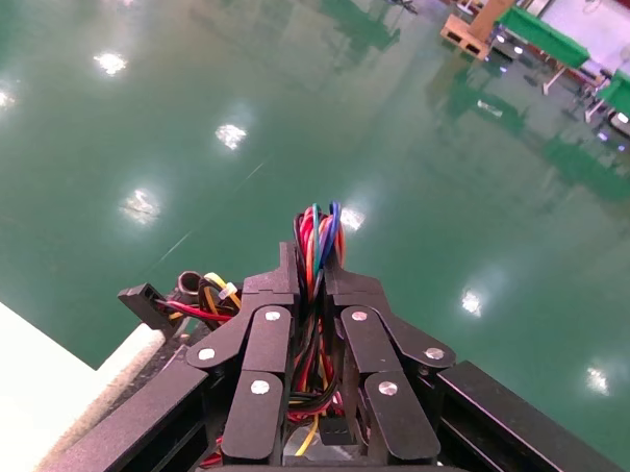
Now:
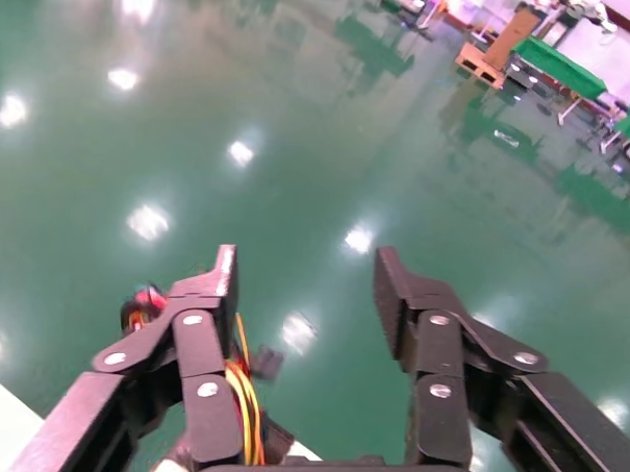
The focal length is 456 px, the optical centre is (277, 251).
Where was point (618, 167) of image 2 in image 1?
[603, 135]
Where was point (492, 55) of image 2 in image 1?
[477, 27]
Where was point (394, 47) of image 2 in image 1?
[380, 21]
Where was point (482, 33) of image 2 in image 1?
[468, 5]
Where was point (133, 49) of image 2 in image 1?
[118, 28]
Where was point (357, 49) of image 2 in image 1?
[343, 24]
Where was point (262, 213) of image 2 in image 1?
[250, 185]
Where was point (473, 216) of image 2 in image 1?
[458, 185]
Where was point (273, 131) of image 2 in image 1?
[262, 109]
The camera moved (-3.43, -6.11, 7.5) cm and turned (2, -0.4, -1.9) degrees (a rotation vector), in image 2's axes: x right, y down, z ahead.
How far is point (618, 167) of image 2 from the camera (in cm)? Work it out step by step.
Match in image 1: (603, 135)
Lens distortion: small
Corrected for the turn = (603, 135) rotated by (-2, 0.4, 1.9) degrees = (609, 162)
Parallax in x = 609 − 618 = -9 px, too small to triangulate
Depth ≈ 477.4 cm
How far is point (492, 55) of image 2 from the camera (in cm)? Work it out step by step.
Match in image 1: (477, 27)
Lens distortion: small
Corrected for the turn = (477, 27) rotated by (-2, 0.4, 1.9) degrees = (485, 52)
Parallax in x = 485 − 492 = -7 px, too small to triangulate
Depth ≈ 526.2 cm
